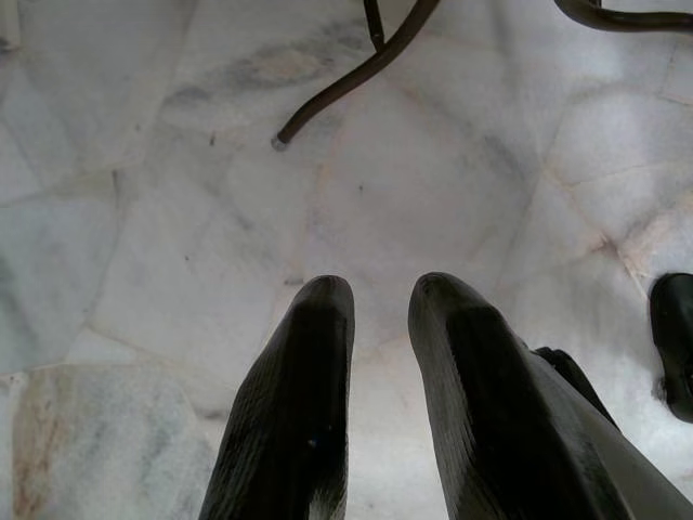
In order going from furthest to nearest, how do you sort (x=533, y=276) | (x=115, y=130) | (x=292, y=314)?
1. (x=115, y=130)
2. (x=533, y=276)
3. (x=292, y=314)

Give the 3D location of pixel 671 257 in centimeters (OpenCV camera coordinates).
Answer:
(43.8, -0.4, 60.1)

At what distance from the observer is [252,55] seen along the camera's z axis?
0.749 meters

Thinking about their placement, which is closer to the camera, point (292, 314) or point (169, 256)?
point (292, 314)

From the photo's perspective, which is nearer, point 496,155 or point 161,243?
point 496,155

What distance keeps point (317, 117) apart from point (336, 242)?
203mm

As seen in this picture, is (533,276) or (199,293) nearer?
(533,276)

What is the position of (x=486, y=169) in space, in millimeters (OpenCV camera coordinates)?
(201, -133, 654)

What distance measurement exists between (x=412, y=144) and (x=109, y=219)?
0.555m

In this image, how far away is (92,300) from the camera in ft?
2.615

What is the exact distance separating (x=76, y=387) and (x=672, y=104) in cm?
104.8

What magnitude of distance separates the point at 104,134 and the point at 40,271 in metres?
0.284

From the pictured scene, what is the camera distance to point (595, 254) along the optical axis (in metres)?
0.619

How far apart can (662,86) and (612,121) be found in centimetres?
7.8

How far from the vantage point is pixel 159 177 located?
30.72 inches

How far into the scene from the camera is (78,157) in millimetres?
834

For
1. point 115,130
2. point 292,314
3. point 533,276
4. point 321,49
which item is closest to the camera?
point 292,314

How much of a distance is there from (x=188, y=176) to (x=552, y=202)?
0.585 meters

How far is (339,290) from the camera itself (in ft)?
0.299

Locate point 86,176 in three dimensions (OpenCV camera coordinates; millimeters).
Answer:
(-493, -157, 827)

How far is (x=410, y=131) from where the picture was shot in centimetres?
67.9

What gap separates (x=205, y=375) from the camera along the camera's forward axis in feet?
2.412

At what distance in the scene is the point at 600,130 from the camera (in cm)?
62.5
